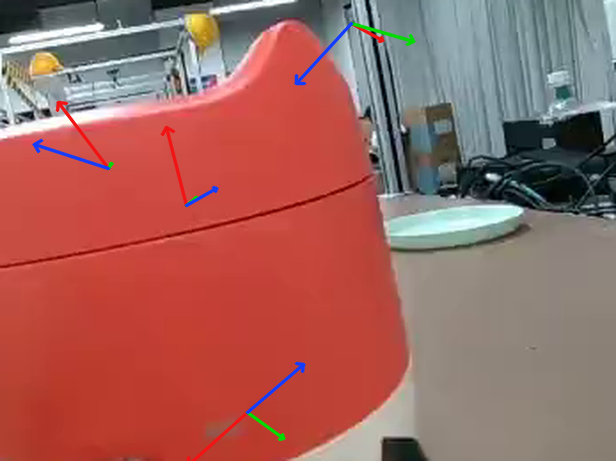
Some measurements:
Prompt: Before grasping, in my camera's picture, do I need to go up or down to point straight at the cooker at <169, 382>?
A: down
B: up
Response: B

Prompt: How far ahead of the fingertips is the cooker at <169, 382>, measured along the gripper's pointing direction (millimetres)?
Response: 6 millimetres

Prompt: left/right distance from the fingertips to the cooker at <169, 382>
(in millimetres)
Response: 4 millimetres to the left

